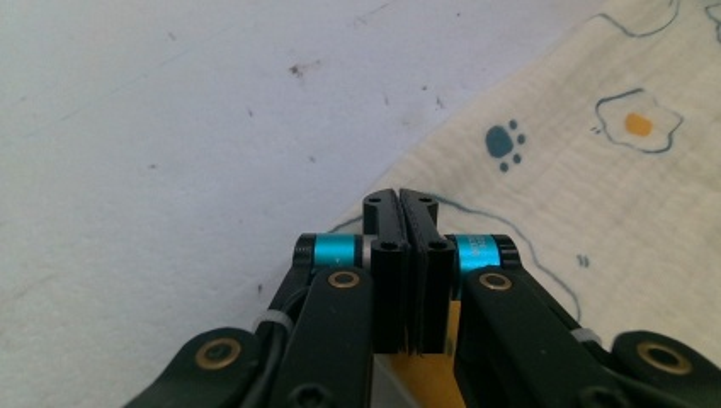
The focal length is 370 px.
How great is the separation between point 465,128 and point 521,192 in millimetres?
30

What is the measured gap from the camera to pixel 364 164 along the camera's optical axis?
0.131 metres

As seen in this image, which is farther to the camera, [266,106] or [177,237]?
[266,106]

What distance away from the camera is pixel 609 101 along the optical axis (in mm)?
148

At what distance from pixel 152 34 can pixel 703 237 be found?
22.3cm

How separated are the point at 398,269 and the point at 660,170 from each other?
0.120 metres

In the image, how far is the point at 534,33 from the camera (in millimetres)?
166

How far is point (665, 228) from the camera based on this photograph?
0.123 meters

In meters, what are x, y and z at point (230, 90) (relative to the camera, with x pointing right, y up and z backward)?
(-0.051, 0.044, -0.144)

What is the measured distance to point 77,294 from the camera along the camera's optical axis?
4.22 inches

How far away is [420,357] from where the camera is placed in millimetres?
81

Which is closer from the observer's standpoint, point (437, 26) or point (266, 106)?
point (266, 106)

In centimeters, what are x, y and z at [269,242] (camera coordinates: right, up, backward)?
(-2.9, -1.2, -11.6)

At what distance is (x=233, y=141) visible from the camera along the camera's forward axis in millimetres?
133

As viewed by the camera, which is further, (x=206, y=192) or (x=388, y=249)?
(x=206, y=192)

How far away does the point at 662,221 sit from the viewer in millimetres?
125

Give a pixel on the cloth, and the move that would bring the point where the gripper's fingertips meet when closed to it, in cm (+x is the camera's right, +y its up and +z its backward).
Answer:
[596,196], offset (7.3, 1.0, -1.5)

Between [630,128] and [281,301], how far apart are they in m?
0.147
